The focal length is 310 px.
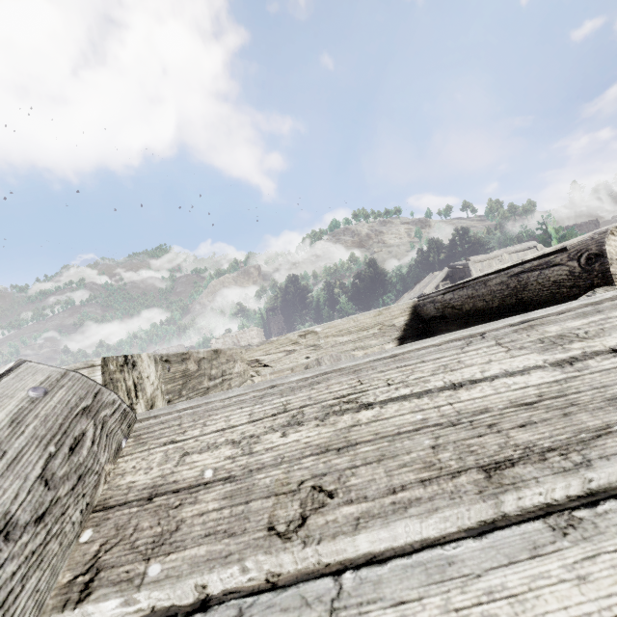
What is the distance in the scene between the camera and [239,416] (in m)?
0.98

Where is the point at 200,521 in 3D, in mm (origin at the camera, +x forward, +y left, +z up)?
(695, 244, -479)

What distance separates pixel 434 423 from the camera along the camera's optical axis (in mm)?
793

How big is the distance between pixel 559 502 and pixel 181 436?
3.08ft

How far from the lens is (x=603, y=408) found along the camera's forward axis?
73 centimetres

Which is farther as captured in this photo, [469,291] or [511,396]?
[469,291]

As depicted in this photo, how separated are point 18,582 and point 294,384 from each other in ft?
2.42

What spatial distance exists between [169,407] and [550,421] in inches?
44.6

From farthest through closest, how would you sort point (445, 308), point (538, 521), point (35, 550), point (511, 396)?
point (445, 308) → point (511, 396) → point (35, 550) → point (538, 521)

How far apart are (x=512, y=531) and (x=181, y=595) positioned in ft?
2.02

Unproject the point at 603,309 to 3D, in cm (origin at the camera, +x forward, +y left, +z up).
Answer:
(106, -101, 0)

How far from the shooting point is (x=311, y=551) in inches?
23.3

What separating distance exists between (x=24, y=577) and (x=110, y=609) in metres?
0.18

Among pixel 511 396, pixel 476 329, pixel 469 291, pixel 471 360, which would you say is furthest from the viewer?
pixel 469 291

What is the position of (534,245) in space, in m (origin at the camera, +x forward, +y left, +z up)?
(19.33, -14.16, 3.96)

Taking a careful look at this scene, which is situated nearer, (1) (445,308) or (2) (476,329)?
(2) (476,329)

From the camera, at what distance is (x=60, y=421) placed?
82cm

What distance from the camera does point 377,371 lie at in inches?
40.4

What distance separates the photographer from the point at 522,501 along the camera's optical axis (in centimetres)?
59

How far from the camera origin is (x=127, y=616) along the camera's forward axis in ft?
1.84

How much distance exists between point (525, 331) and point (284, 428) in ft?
2.84

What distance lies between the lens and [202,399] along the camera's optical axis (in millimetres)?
1098

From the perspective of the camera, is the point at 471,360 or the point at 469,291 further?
the point at 469,291
